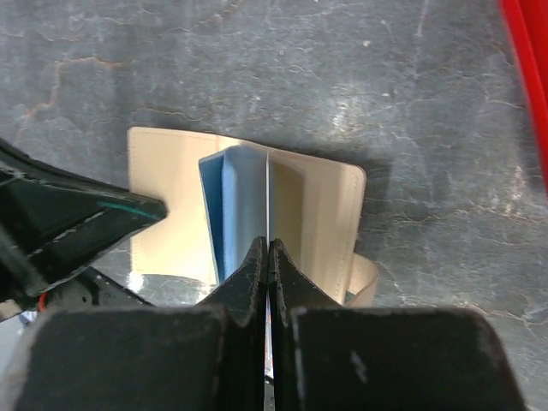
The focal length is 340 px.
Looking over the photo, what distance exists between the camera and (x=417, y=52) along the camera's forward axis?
5.86 inches

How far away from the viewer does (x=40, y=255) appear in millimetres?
182

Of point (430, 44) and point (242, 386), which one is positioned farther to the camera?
point (430, 44)

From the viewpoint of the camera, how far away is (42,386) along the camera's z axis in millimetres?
30

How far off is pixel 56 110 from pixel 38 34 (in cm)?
5.9

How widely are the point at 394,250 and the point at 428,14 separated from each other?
11.0 centimetres

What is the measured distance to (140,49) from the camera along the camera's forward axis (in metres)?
0.223

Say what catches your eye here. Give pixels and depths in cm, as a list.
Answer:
- sleeves [232, 205]: 16.0 cm
- thin white credit card [268, 192]: 16.4 cm

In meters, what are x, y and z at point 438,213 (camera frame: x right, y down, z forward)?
(0.080, 0.003, 0.160)

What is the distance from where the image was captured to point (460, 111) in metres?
0.146

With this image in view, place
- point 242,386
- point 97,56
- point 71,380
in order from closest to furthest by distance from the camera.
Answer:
point 71,380, point 242,386, point 97,56

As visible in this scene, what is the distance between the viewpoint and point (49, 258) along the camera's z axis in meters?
0.187

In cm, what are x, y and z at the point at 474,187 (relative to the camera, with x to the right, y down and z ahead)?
(9.1, -0.9, 15.0)

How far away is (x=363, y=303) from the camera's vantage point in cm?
18.0

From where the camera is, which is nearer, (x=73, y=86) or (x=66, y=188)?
(x=66, y=188)

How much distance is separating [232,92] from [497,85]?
133 mm

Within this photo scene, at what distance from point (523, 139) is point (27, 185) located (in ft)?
0.777

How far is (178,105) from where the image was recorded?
219mm
